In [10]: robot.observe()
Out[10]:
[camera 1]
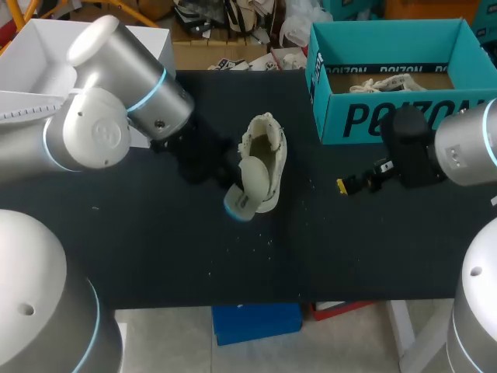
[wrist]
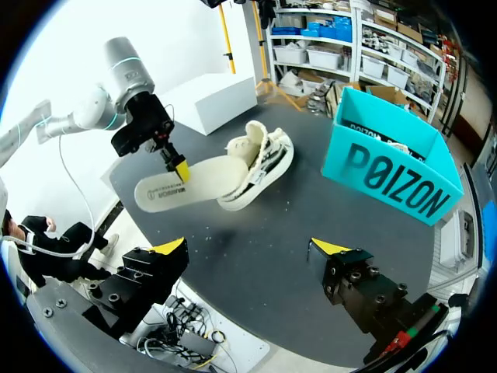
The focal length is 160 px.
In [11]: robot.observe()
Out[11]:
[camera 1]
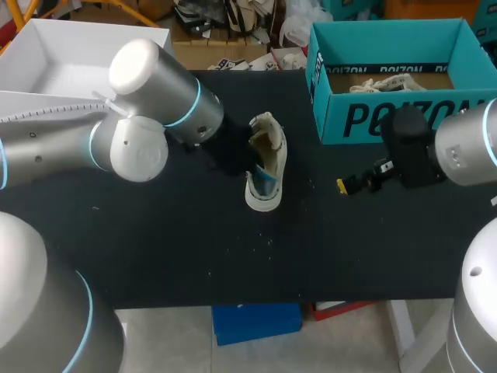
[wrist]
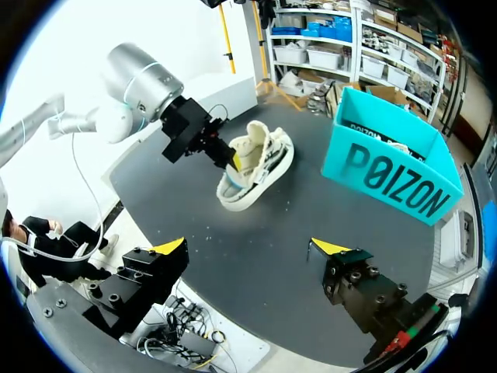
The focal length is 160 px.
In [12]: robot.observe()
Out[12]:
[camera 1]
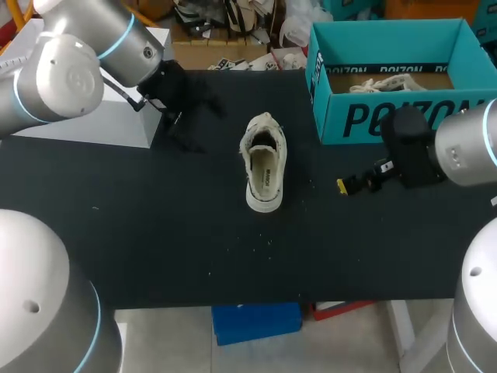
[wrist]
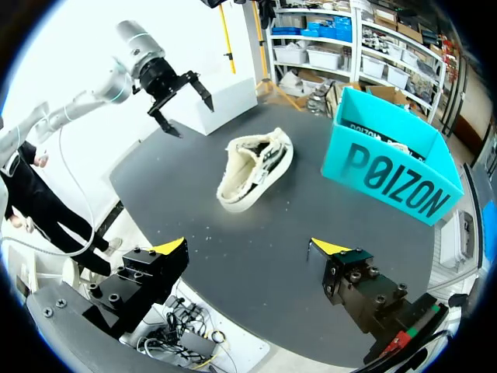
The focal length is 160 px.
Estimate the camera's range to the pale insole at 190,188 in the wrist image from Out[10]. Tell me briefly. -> Depth: 294 mm.
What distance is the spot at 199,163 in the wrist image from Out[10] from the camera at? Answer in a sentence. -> I'd say 315 mm.
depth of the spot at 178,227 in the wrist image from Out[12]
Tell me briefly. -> 358 mm.
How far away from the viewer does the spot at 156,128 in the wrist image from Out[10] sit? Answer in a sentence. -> The spot at 156,128 in the wrist image from Out[10] sits about 235 mm away.
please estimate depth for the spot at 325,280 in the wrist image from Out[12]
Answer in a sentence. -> The spot at 325,280 in the wrist image from Out[12] sits about 77 mm away.
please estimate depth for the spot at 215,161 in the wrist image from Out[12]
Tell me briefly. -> Close to 479 mm.
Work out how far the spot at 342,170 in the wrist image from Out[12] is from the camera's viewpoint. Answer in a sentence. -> The camera is 337 mm from the spot at 342,170 in the wrist image from Out[12].
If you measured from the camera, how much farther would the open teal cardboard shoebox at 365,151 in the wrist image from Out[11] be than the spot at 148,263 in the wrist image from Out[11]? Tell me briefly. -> 203 mm farther.
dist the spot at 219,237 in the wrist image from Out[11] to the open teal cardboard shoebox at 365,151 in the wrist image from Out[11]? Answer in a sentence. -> My estimate is 354 mm.
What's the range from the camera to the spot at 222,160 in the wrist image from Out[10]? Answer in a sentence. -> It's 337 mm away.
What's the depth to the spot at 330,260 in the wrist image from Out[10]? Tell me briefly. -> Roughly 77 mm.
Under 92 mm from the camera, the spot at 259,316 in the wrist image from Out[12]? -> No.
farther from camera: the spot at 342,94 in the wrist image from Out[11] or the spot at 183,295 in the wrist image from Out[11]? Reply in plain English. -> Probably the spot at 183,295 in the wrist image from Out[11].
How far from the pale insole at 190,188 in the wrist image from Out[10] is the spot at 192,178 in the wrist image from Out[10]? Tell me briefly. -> approx 21 mm
